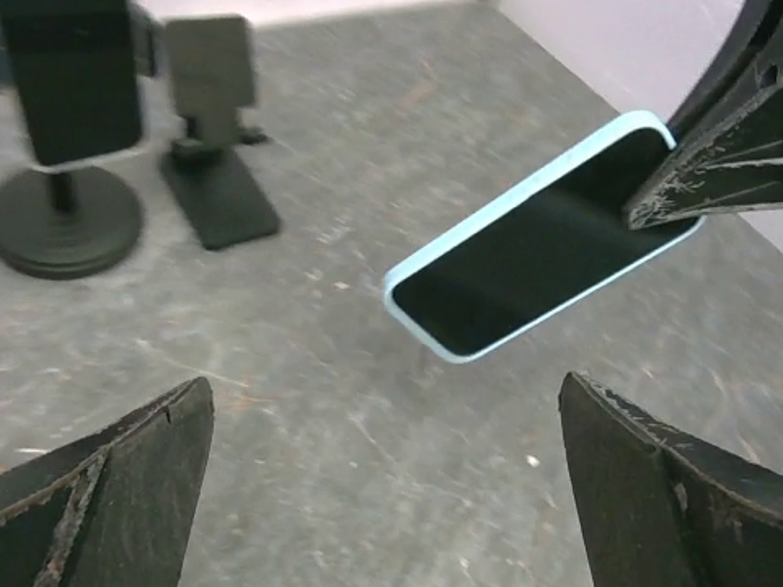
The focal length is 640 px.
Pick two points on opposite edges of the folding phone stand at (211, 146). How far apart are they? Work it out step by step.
True size ≈ 16.8 cm
Opposite edges: (191, 19), (228, 244)
Size in pixels = sqrt((228 - 191)^2 + (244 - 19)^2) = 228 px
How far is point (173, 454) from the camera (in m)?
0.124
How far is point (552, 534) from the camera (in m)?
0.443
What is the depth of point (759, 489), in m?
0.082
